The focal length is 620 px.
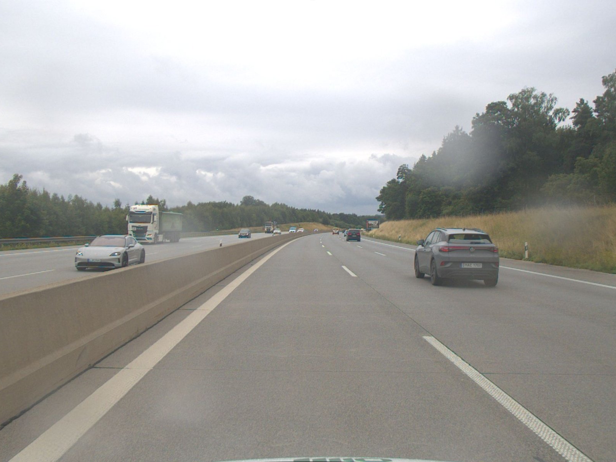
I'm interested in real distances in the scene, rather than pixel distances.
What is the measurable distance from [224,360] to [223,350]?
560 mm

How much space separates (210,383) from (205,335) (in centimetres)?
274

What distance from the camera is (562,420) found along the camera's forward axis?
5085mm

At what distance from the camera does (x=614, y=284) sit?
18.7 metres

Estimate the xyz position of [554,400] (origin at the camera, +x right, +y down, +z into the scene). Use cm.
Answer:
(225, 148, 568)

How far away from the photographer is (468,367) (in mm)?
6990

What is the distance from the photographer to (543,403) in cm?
556

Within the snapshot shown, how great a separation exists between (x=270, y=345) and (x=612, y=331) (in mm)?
5513

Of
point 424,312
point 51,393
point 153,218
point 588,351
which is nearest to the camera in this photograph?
point 51,393

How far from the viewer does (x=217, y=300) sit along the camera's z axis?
43.3ft

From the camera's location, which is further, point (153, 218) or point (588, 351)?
point (153, 218)

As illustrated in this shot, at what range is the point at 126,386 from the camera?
5967 millimetres

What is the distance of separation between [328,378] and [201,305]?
6.33 m

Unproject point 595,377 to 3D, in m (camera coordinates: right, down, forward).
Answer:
(3.08, 1.50, 6.66)

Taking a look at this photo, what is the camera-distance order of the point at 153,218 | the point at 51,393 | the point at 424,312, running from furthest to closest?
the point at 153,218
the point at 424,312
the point at 51,393

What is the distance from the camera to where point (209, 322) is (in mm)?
10087

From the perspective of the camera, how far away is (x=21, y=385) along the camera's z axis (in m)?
5.10

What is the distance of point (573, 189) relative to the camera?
6683 centimetres

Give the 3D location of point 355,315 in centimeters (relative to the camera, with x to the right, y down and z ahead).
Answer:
(85, 144, 1122)

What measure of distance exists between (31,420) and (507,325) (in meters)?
7.54

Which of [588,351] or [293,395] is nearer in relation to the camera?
[293,395]

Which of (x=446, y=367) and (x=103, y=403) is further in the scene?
(x=446, y=367)

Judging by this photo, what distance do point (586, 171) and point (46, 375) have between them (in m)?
69.8
